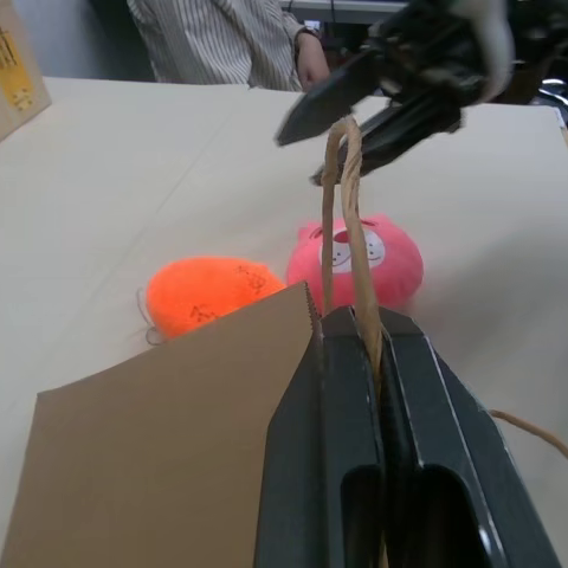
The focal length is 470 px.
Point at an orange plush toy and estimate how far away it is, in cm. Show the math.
Location: (193, 292)
Edge pixels: (149, 311), (255, 263)
Apparent size = sqrt((255 - 149)^2 + (311 - 263)^2) = 116 px
Physical size ≈ 7.7 cm
Distance from the camera = focal length * physical size / apparent size = 470 * 7.7 / 116 = 31.2 cm
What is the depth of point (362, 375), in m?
0.067
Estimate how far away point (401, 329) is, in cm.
7.6
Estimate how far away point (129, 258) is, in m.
0.426
